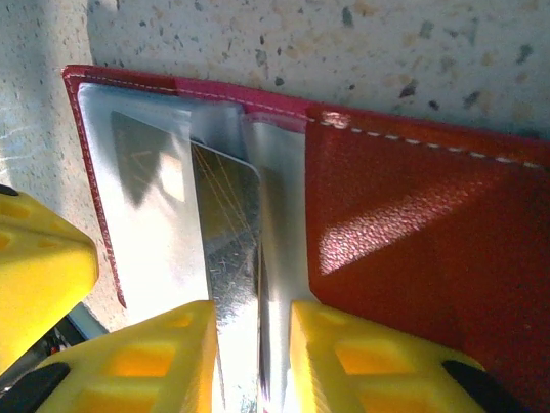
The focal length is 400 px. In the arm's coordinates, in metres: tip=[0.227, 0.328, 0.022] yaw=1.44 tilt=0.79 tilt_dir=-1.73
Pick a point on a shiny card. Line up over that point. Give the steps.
Shiny card: pixel (224, 219)
Where the gripper would land: (259, 314)
Gap right in the picture ≈ -0.010 m
Gap up in the picture ≈ 0.022 m
Picture right, in the arm's axes = (cos(yaw), sin(yaw)) = (cos(1.44), sin(1.44)) = (0.130, 0.991)
Picture up, in the arm's axes = (-sin(yaw), cos(yaw)) = (-0.991, 0.130)
Move = gap right * picture right + gap up * picture up = -0.010 * (0.130, 0.991) + 0.022 * (-0.991, 0.130) = (-0.023, -0.007) m
New position = tip + move = (0.227, 0.328) + (-0.023, -0.007) = (0.204, 0.321) m
Distance to move = sqrt((-0.023)^2 + (-0.007)^2) = 0.024 m
Lined up before moving (within 0.02 m)? 0.024 >= 0.02, so no
